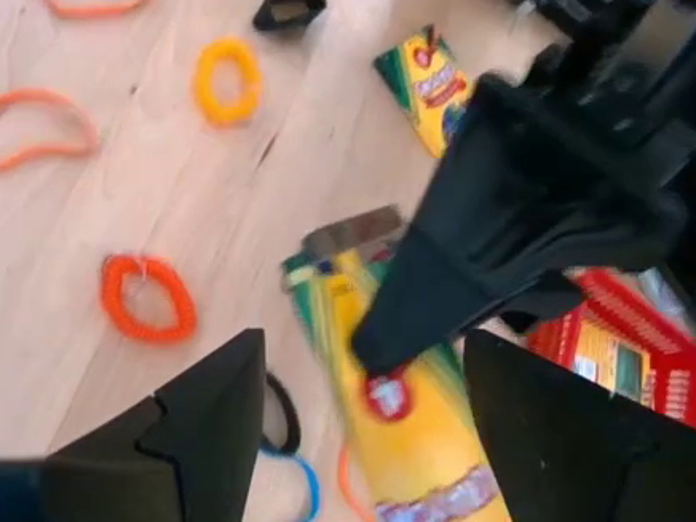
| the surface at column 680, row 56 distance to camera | 4.6 inches. |
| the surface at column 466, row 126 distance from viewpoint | 5.5 inches. |
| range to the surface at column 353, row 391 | 5.3 inches. |
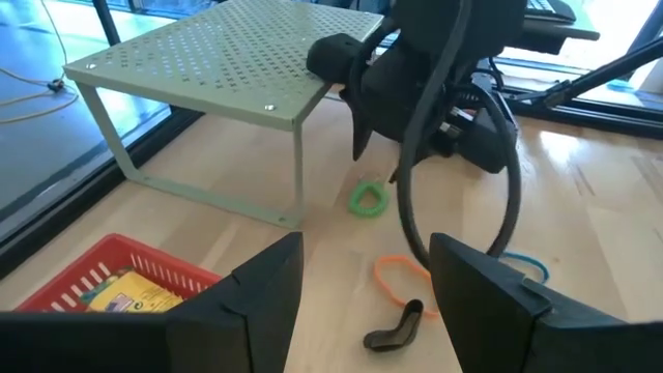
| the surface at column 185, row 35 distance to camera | 14.3 inches. |
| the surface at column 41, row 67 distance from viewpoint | 96.6 inches. |
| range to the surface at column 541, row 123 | 21.3 inches. |
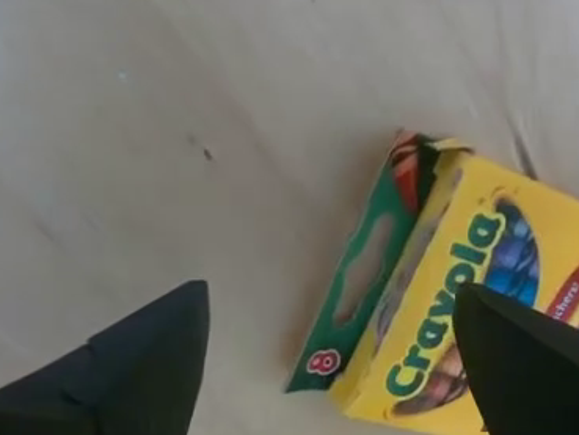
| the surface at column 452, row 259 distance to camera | 4.5 inches. |
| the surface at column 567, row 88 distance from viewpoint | 4.9 inches. |
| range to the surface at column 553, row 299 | 4.9 inches. |
